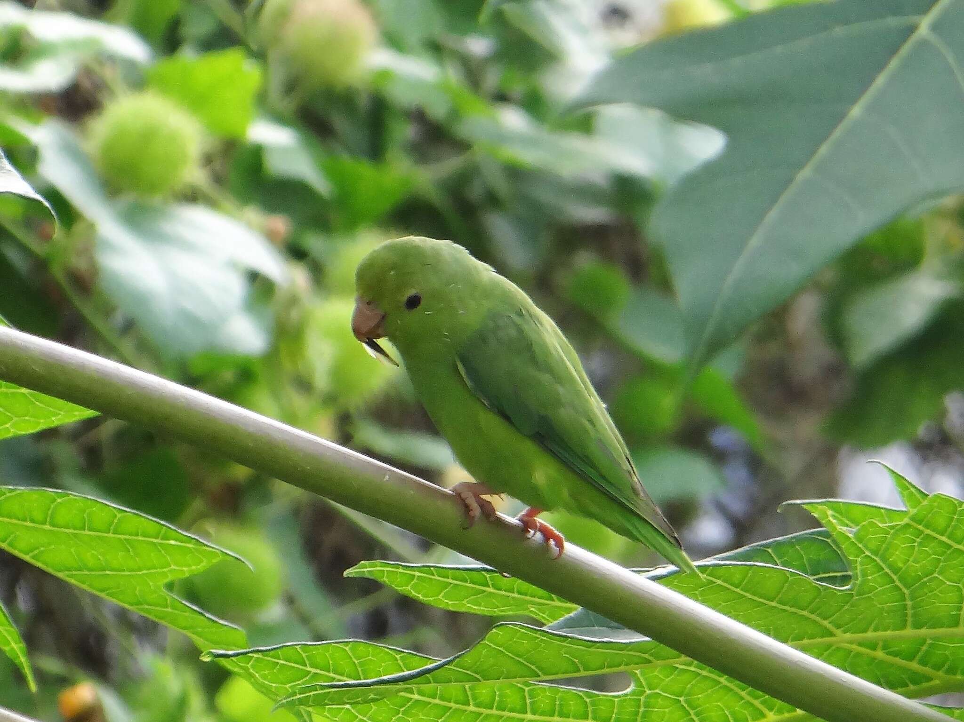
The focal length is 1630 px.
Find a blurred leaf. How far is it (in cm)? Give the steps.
Position in the image: (168, 258)
Edges: (31, 135), (266, 343)
Span in the image = √((266 − 31)² + (343 − 135)²) = 314 px
True span ≈ 9.7 cm
Distance from the camera = focal length × true span / span in the image = 1630 × 9.7 / 314 = 50.4 cm
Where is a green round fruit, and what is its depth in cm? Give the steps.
Position in the image: (341, 354)
Edges: (319, 303), (363, 401)
Span in the image = √((363 − 319)² + (401 − 303)²) = 107 px
True span ≈ 3.6 cm
Distance from the camera = focal length × true span / span in the image = 1630 × 3.6 / 107 = 54.8 cm
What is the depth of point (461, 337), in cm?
40.2
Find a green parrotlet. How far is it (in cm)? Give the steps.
Position in the image: (505, 393)
Edges: (375, 249), (685, 569)
Span in the image = √((685 − 375)² + (569 − 249)²) = 446 px
True span ≈ 10.8 cm
Distance from the camera = focal length × true span / span in the image = 1630 × 10.8 / 446 = 39.5 cm
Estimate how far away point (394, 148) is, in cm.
65.8
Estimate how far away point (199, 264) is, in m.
0.506
